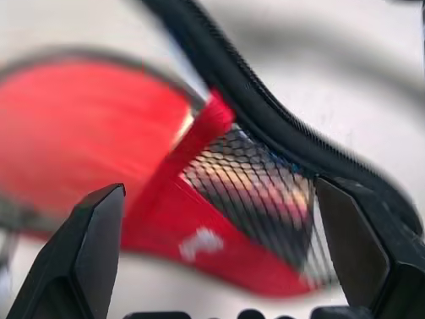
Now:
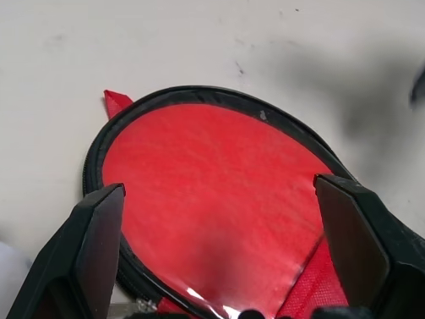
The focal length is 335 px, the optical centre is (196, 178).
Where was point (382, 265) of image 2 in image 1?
on the gripper
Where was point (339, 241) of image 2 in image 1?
on the gripper
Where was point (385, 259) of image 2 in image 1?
on the gripper
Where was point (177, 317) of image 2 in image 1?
on the gripper
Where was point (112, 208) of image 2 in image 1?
on the gripper
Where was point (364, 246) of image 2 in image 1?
on the gripper
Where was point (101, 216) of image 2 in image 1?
on the gripper
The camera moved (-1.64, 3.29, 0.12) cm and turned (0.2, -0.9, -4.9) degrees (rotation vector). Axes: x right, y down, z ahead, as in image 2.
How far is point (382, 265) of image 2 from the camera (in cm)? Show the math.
Match in image 1: it moves with the camera, so can't triangulate
Depth by eye ≈ 7.9 cm
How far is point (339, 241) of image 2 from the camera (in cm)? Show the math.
Match in image 1: it moves with the camera, so can't triangulate
Depth by eye ≈ 10.4 cm
